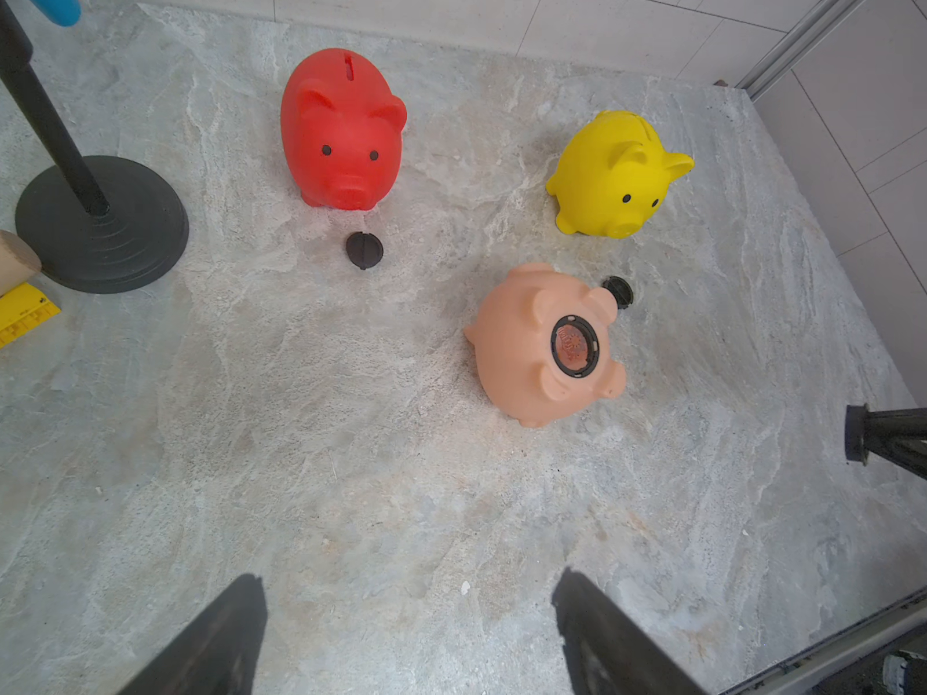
### Before approaching the black stand near (100,218), how far must I move horizontally and vertically to be lined up?
23.4 cm left, 4.9 cm up

### distance gripper fingertips→the red pig near (343,117)?
roughly 30.6 cm

### For alignment with the yellow pig near (613,175), how should the TCP move across and up or down in its own frame?
19.4 cm right, 7.2 cm up

### how far do the fingers have to go forward to get to the black stand near (100,218)
roughly 24.4 cm

